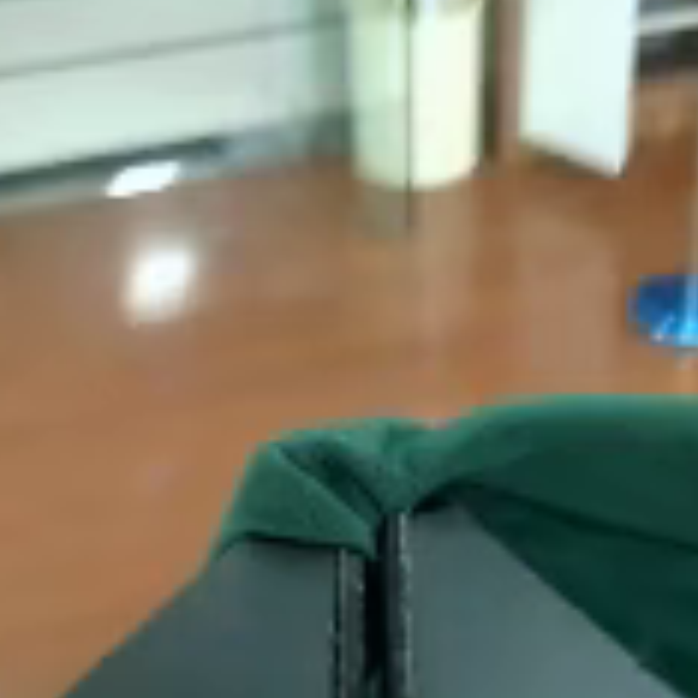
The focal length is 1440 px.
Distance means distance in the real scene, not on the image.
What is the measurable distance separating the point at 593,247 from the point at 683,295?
24.6 centimetres

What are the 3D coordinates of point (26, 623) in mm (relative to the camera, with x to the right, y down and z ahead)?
(-457, 390, 2064)

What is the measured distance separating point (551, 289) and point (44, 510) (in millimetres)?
1074

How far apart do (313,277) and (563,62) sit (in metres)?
0.780

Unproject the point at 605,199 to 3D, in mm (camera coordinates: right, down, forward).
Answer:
(555, -323, 3082)

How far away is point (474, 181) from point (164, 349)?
2.926ft

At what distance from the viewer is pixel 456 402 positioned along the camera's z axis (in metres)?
2.475

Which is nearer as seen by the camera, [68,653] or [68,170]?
[68,653]

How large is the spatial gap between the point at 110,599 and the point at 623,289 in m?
1.210

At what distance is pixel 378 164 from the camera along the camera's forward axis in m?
3.201

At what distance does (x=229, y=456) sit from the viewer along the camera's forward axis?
2.370 meters

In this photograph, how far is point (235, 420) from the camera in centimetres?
245.2

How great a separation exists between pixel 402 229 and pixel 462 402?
631 mm

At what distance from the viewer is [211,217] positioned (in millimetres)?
3079

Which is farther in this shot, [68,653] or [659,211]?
[659,211]

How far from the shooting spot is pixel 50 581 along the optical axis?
83.90 inches

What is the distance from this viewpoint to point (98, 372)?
2592 mm

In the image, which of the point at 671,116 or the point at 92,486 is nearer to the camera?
the point at 92,486

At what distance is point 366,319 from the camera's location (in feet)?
8.892

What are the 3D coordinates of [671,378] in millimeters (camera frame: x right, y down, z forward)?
(568, 53, 2519)

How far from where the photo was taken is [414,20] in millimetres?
2981
